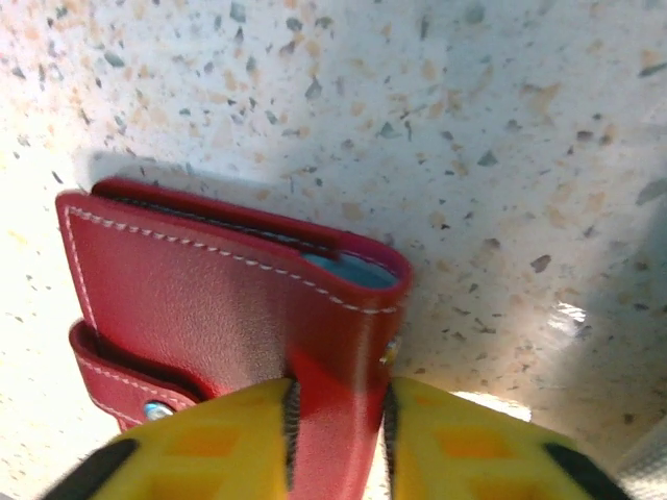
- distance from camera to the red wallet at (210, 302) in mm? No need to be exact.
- 83 mm
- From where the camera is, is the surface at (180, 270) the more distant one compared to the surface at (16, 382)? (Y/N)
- N
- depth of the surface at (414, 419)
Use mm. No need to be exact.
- 70 mm
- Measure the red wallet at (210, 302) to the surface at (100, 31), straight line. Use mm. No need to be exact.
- 55 mm
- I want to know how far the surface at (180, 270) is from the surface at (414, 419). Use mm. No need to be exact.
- 53 mm
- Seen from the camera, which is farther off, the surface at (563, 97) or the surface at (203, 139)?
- The surface at (203, 139)
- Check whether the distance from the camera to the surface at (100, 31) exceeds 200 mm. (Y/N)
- N
